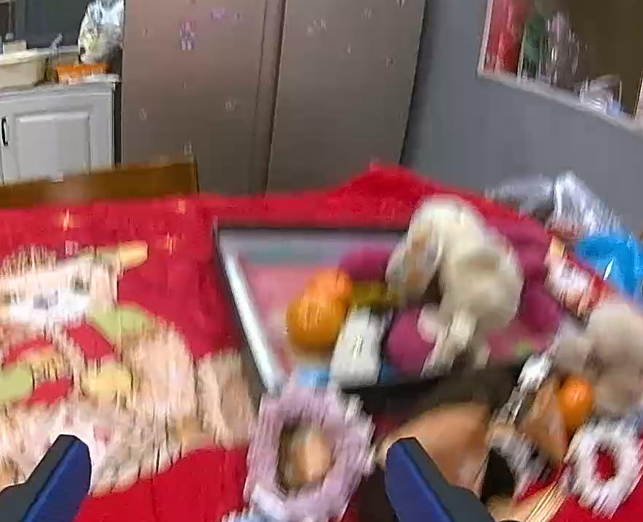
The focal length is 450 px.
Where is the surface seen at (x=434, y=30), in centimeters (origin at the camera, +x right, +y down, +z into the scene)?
(39.9, -75.7, 130.9)

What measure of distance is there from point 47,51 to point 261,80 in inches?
37.37

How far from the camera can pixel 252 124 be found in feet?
4.141

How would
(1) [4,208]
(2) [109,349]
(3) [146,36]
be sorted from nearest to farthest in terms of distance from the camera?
(2) [109,349]
(1) [4,208]
(3) [146,36]

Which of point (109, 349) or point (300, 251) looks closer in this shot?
point (109, 349)

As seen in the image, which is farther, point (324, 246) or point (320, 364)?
point (324, 246)

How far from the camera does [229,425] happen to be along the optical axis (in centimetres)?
23.8

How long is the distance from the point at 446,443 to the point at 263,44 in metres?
1.215

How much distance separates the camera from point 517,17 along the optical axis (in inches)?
40.69

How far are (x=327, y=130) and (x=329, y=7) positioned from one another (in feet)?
1.264

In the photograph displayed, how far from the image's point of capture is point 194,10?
104.3 centimetres

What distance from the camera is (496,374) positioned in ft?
0.816

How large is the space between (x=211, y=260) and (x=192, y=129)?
927 millimetres

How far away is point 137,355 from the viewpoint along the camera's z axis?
27.1 centimetres

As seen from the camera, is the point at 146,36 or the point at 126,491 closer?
the point at 126,491

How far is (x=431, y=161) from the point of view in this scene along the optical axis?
1418mm

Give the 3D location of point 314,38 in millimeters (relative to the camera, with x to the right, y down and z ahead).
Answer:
(6, -648, 1196)

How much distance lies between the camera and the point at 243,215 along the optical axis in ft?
1.640

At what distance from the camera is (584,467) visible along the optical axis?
0.239 metres

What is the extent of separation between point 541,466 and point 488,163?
1084 millimetres

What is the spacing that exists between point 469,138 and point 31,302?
1237 mm

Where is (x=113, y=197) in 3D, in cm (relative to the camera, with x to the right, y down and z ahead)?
(-29.3, -9.8, 58.9)

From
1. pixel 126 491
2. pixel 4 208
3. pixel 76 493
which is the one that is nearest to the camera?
pixel 76 493
